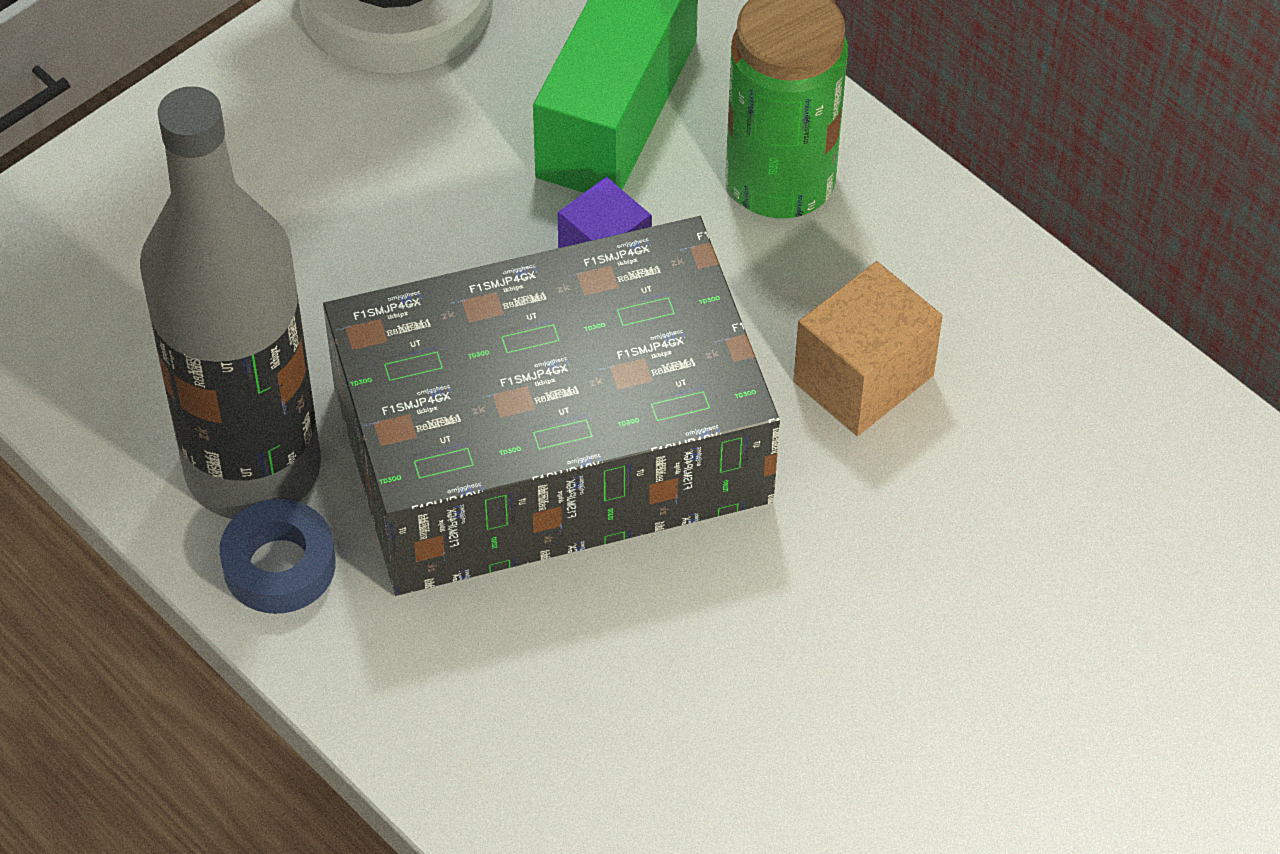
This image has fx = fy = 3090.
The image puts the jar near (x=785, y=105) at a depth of 1.71 metres.
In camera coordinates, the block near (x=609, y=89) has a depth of 1.77 metres.
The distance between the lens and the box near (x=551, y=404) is 1.63 metres.
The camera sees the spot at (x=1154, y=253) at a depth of 2.34 metres.
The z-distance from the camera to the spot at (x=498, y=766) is 1.60 metres.
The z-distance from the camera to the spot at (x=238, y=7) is 3.02 metres.
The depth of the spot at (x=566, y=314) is 1.66 metres.
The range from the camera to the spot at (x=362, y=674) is 1.63 metres.
